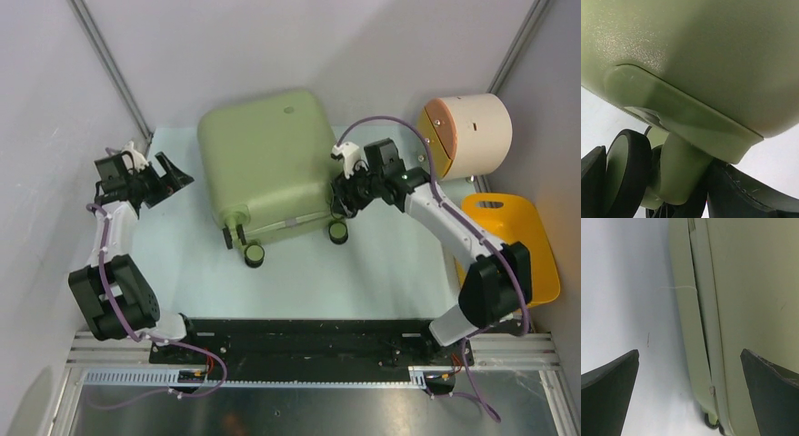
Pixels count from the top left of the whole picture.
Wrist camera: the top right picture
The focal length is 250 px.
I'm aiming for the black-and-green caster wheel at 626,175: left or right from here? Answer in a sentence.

With the gripper as reference, the black-and-green caster wheel at 626,175 sits to the left.

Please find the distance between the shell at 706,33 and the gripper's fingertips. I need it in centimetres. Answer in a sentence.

From the fingertips, the distance to the shell at 706,33 comes to 8.5 cm.

